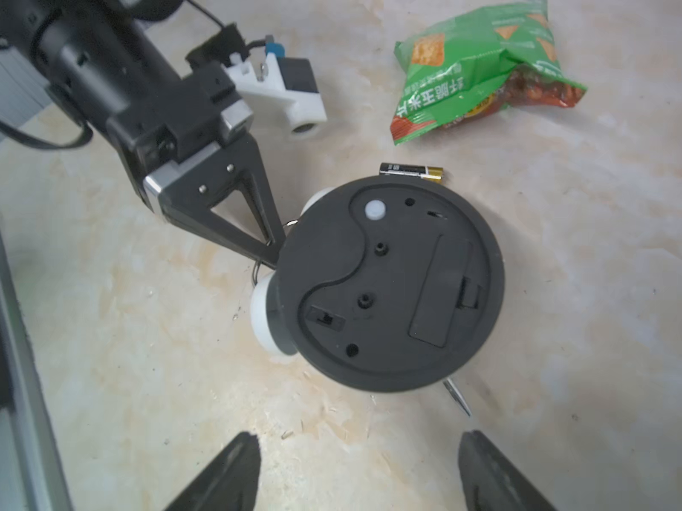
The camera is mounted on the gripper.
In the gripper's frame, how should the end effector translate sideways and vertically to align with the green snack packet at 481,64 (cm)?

Move the gripper 7.5 cm right and 11.6 cm up.

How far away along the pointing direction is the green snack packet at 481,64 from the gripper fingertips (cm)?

That'd be 15.4 cm.

